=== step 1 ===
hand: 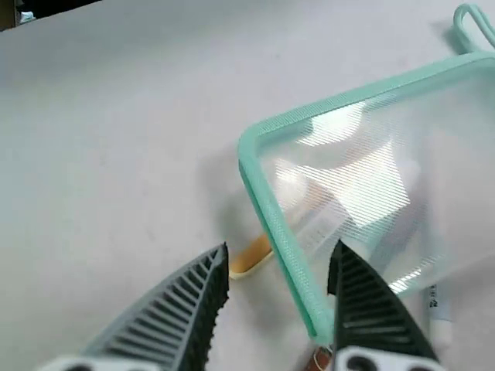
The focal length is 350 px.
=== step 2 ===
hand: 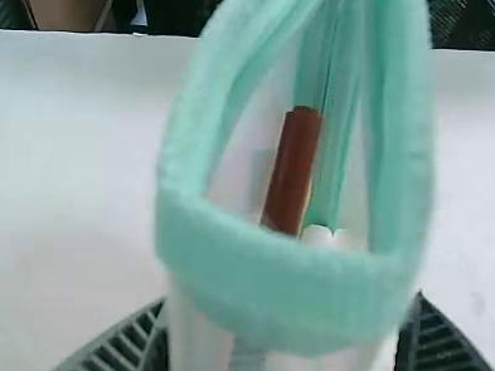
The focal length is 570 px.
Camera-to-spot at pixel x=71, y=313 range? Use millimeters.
~266 mm
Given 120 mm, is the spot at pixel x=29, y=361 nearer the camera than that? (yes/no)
No
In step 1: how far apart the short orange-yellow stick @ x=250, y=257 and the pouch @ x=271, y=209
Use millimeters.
~48 mm
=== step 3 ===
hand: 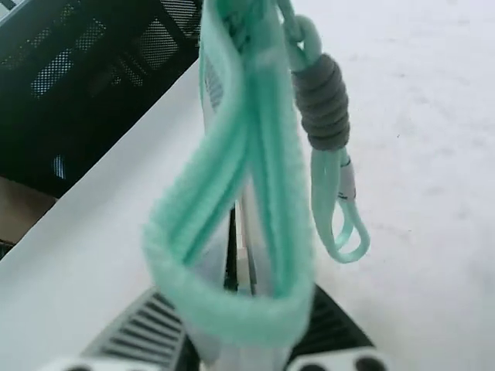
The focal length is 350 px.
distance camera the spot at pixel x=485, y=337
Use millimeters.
~170 mm
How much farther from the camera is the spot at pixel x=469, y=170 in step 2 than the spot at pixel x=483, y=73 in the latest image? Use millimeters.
119 mm
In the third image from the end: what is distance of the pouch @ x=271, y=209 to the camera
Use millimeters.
~175 mm
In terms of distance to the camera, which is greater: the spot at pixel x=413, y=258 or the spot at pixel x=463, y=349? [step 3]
The spot at pixel x=413, y=258
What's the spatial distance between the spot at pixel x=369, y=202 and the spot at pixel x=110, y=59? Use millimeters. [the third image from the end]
~209 mm
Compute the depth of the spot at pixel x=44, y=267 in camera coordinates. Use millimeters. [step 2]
~281 mm
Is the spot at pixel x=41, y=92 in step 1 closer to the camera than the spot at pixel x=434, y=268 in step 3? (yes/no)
No
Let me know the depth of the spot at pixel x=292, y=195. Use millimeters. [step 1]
~214 mm
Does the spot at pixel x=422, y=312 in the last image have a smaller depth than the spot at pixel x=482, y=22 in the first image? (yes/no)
Yes
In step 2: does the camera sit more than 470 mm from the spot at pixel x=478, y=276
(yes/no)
No
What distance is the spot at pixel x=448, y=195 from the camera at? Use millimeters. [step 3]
~206 mm
